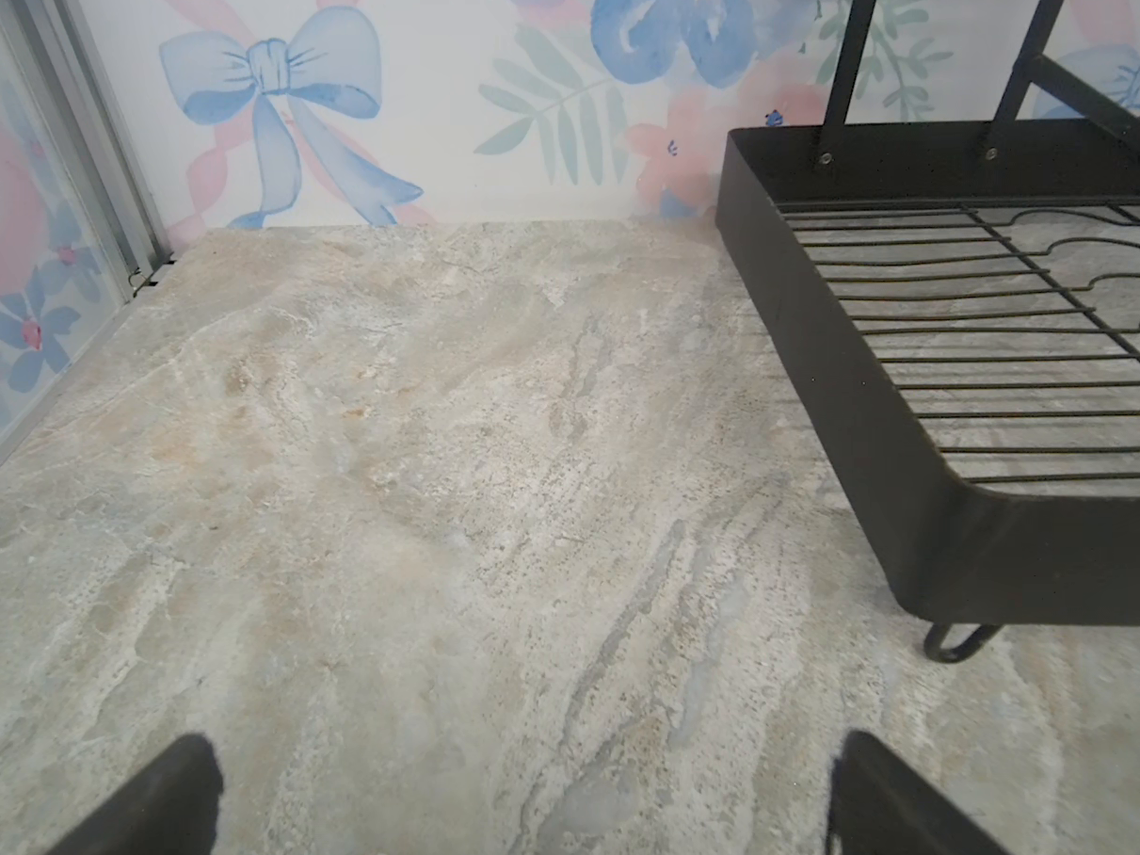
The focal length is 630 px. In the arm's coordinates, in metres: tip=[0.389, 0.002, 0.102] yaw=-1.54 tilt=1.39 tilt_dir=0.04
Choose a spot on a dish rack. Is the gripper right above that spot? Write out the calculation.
Dish rack: at (1108, 320)
Where the gripper would land: below the image
Gap right in the image ≈ 0.292 m
Gap up in the image ≈ 0.228 m
Image right, in the arm's axes = (cos(yaw), sin(yaw)) = (cos(-1.54), sin(-1.54)) = (0.031, -1.000)
Image up, in the arm's axes = (-sin(yaw), cos(yaw)) = (1.000, 0.031)
Move = gap right × image right + gap up × image up = 0.292 × (0.031, -1.000) + 0.228 × (1.000, 0.031) = (0.237, -0.285) m
New position = tip + move = (0.389, 0.002) + (0.237, -0.285) = (0.626, -0.283) m
Distance to move = √(0.237² + (-0.285)²) = 0.371 m
Lined up (within 0.02 m)? 0.371 ≥ 0.02, so no
